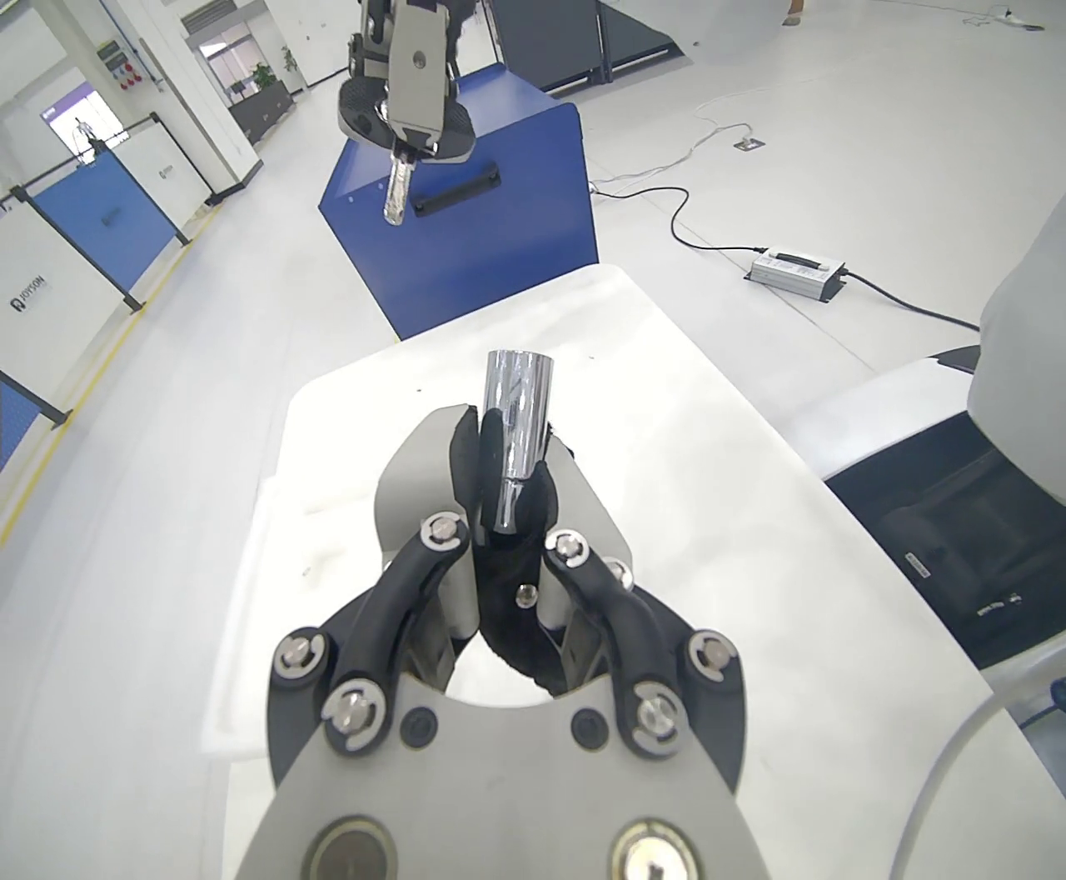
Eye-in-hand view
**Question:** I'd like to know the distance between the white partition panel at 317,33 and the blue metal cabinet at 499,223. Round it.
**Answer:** The direct distance between the white partition panel at 317,33 and the blue metal cabinet at 499,223 works out to 301 inches.

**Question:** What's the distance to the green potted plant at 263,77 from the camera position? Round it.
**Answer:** The distance between the camera and the green potted plant at 263,77 comes out to 209 inches.

